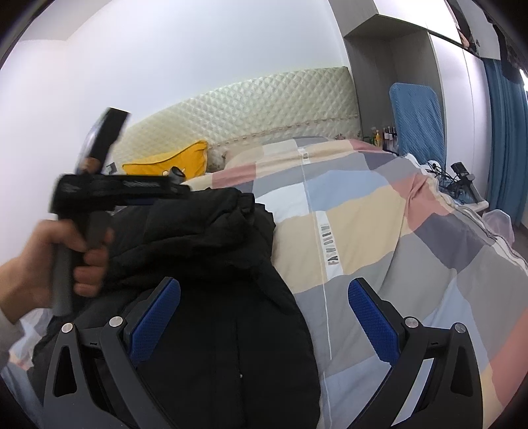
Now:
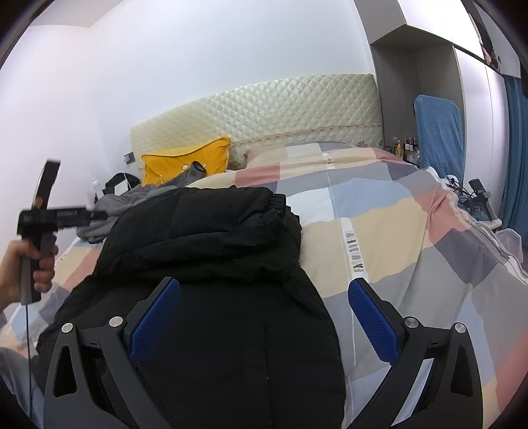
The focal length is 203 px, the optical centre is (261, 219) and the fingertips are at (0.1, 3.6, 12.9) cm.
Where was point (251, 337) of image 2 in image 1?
[223, 335]
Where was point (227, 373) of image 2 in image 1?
[201, 371]
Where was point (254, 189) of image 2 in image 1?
[223, 190]
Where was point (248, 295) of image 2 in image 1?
[220, 294]
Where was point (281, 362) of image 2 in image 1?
[253, 359]
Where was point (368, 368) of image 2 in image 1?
[344, 363]
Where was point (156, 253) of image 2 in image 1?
[132, 260]
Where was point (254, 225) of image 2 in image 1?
[221, 225]
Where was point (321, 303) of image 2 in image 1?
[291, 297]
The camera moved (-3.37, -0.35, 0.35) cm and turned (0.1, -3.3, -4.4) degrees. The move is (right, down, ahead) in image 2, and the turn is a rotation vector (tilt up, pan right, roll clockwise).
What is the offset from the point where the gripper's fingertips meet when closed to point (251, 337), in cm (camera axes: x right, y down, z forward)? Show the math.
In image 1: (223, 335)
Lens distortion: too large to triangulate
Estimated depth ≈ 22.3 cm
Right of the camera ≈ -1.3 cm
Down from the camera ≈ 14.6 cm
Offset = (right, down, depth) − fingertips = (-1.3, 14.6, 22.3) − (0.1, 3.6, 12.9) = (-1.4, 11.0, 9.4) cm
Between the fingers? no
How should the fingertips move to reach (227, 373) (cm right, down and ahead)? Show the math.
In image 1: (201, 371)
Lens distortion: too large to triangulate
Estimated depth ≈ 17.6 cm
Right of the camera ≈ -3.8 cm
Down from the camera ≈ 17.1 cm
Offset = (right, down, depth) − fingertips = (-3.8, 17.1, 17.6) − (0.1, 3.6, 12.9) = (-3.9, 13.5, 4.7) cm
Between the fingers? no
